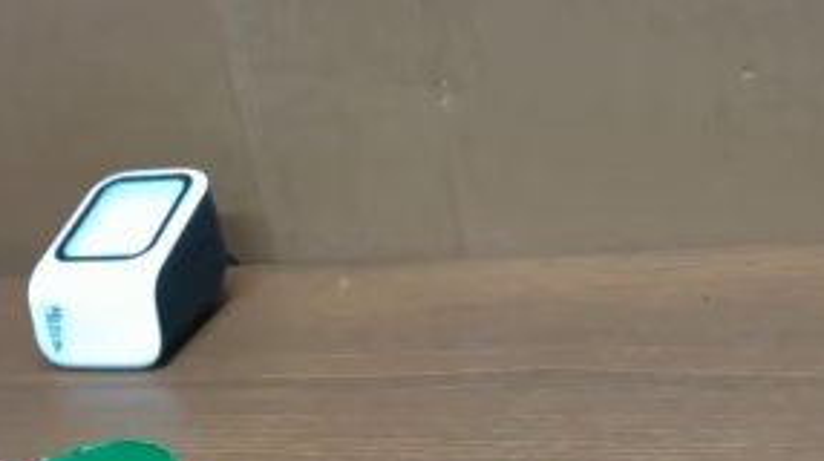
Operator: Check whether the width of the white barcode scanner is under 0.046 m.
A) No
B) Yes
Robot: A
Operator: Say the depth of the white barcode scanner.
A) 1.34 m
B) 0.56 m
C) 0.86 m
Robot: B
